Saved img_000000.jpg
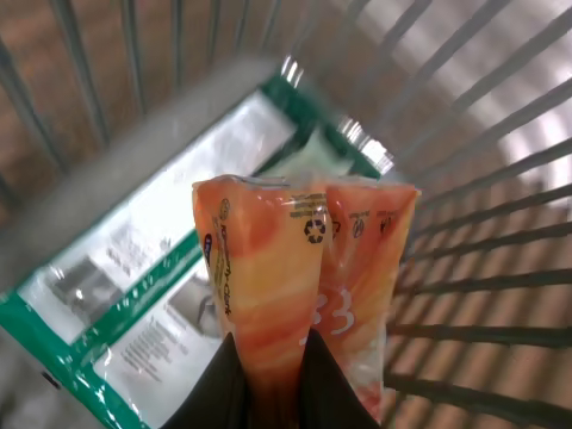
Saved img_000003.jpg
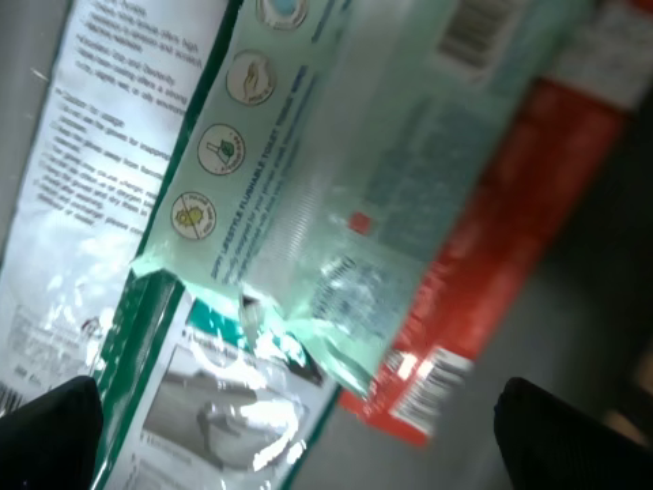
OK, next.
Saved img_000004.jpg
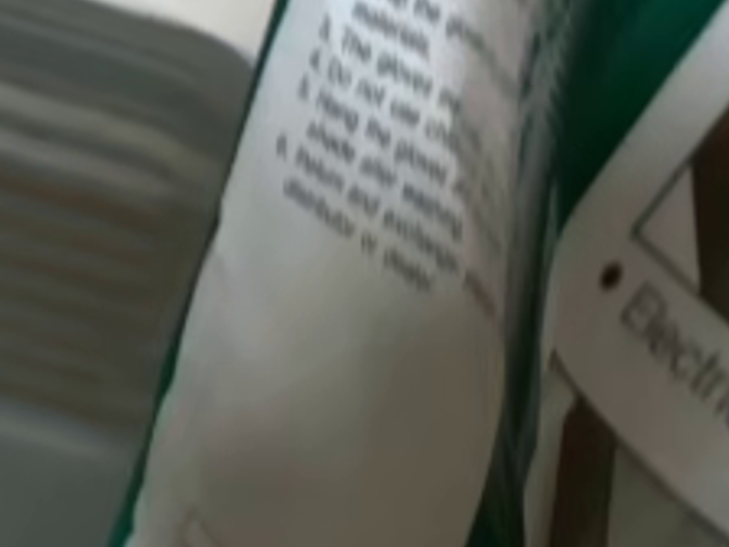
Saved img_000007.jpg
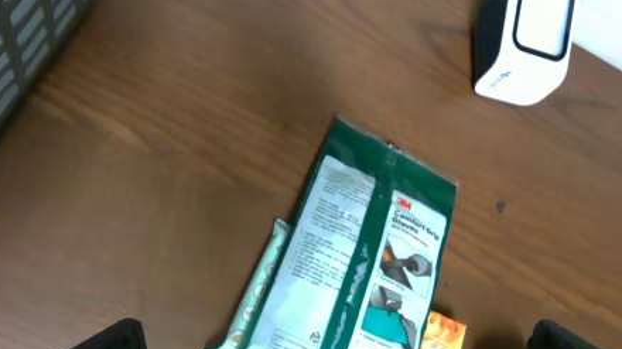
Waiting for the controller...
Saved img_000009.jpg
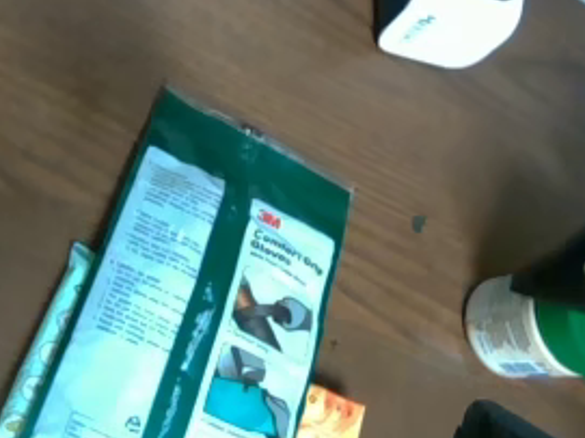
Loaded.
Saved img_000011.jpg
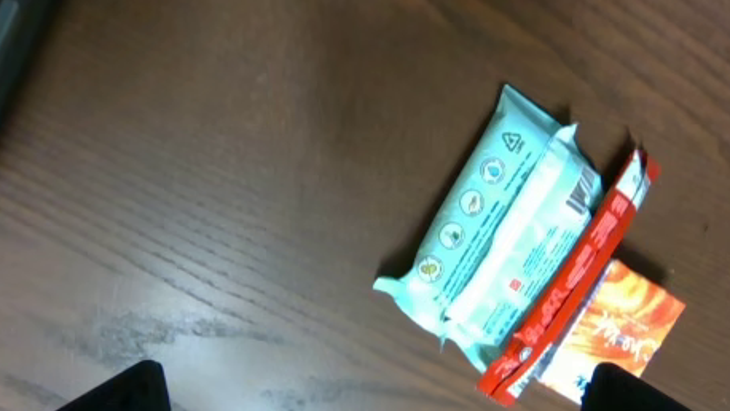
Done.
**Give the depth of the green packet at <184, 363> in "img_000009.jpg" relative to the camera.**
35.5 cm

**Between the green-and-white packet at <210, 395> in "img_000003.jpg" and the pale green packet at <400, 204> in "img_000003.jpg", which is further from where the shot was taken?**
the green-and-white packet

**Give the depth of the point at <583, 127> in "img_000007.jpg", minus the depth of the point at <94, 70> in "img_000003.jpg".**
41.6 cm

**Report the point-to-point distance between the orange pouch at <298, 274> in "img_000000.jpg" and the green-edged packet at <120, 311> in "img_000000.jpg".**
21.7 cm

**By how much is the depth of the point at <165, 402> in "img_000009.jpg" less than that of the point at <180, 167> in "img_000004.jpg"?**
10.2 cm

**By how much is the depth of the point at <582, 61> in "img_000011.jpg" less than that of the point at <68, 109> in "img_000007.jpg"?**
9.5 cm

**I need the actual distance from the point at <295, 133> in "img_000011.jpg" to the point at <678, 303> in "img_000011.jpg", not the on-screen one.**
21.6 cm

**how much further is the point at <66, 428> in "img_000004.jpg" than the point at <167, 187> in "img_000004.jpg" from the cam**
12.5 cm

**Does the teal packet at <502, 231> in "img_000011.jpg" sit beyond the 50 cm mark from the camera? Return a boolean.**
false

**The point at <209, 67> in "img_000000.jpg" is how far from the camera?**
31.8 cm

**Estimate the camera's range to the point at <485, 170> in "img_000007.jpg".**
48.4 cm

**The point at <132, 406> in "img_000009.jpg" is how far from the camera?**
33.3 cm

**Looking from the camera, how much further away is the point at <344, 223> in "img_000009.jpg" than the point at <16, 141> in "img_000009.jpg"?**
8.8 cm

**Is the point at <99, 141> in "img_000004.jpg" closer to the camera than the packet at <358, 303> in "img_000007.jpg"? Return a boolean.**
false

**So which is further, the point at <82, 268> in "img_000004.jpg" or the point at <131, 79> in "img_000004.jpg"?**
the point at <82, 268> in "img_000004.jpg"

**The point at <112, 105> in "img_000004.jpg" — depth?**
43.3 cm

